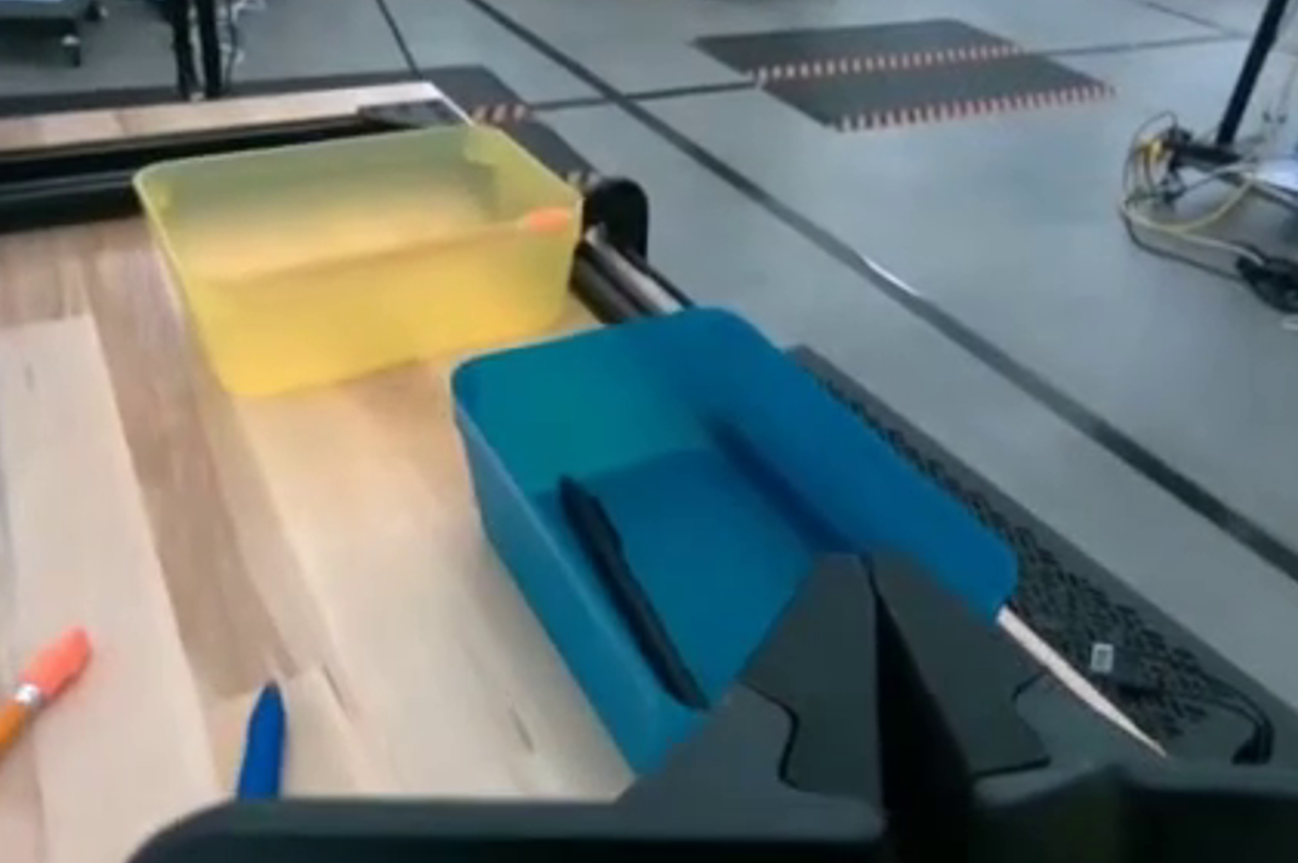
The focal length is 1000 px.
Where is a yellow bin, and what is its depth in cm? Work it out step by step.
Position in the image: (374, 257)
Endpoints: (177, 283), (577, 232)
Span in the image = √((577 − 177)² + (283 − 232)²) = 403 px
Real span ≈ 17.7 cm
Depth = focal length × real span ÷ span in the image = 1000 × 17.7 ÷ 403 = 43.9 cm
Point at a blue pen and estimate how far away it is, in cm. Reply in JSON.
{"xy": [266, 735], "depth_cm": 30.2}
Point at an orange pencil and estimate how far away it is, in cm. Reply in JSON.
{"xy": [60, 661], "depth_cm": 31.4}
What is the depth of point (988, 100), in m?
3.639
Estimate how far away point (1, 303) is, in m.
0.485
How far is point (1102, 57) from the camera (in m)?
4.315
